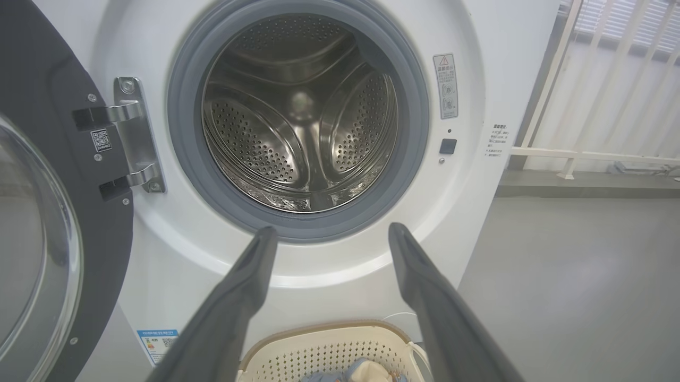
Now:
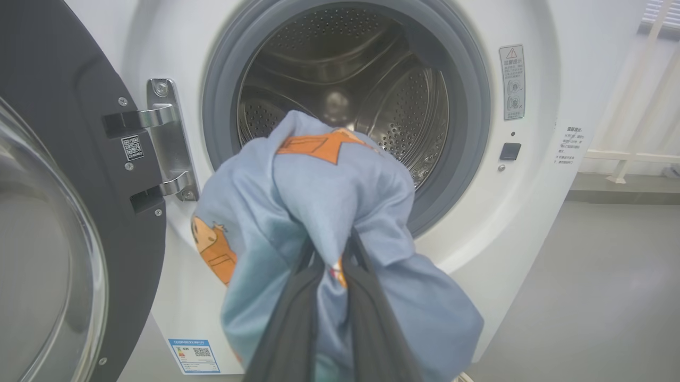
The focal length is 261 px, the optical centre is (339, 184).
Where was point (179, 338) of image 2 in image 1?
[148, 329]
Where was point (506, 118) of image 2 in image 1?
[442, 117]
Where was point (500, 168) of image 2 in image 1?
[440, 161]
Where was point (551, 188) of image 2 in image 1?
[484, 177]
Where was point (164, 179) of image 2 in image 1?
[131, 170]
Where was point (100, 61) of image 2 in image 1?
[71, 61]
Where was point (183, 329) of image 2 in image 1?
[151, 319]
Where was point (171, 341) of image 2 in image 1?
[140, 333]
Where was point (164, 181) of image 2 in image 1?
[131, 172]
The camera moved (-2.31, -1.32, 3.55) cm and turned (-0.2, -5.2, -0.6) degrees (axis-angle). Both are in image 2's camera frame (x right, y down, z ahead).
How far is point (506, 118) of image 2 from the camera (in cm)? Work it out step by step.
Match in image 1: (442, 117)
Lens distortion: small
Corrected for the turn = (442, 117) rotated by (0.2, 5.2, 0.6) degrees = (471, 114)
Disparity in x = 471 - 506 = -35 px
Pixels from centre = 471 - 339 = 132 px
Depth = (focal length × move right - pixels from centre × move ahead) / disparity = (261 × (-2.31) - 132 × 3.55) / (-35) = (-602.91 - 468.6) / (-35) = -1071.51 / (-35) = 30.6 cm
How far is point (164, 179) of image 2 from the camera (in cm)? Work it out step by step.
Match in image 1: (131, 170)
Lens distortion: small
Corrected for the turn = (131, 170) rotated by (0.2, 5.2, 0.6) degrees = (167, 168)
Disparity in y = 168 - 179 = -11 px
Pixels from centre = 168 - 184 = -16 px
Depth = (focal length × move down - pixels from centre × move ahead) / disparity = (261 × (-1.32) - (-16) × 3.55) / (-11) = (-344.52 - (-56.8)) / (-11) = -287.72 / (-11) = 26.2 cm
